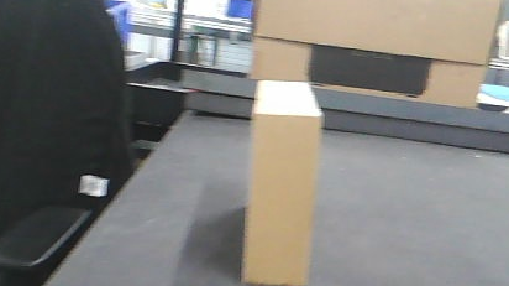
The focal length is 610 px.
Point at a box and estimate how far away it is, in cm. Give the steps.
Pixel: (351, 34)
Edges: (255, 22), (489, 52)
Size in pixels = sqrt((489 - 255)^2 + (52 - 22)^2) = 236 px
True size ≈ 44.9 cm
Distance = focal length * true size / size in pixels = 610 * 44.9 / 236 = 116.1 cm
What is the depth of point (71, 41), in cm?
100.3
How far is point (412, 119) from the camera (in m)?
1.166
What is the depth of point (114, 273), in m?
0.512
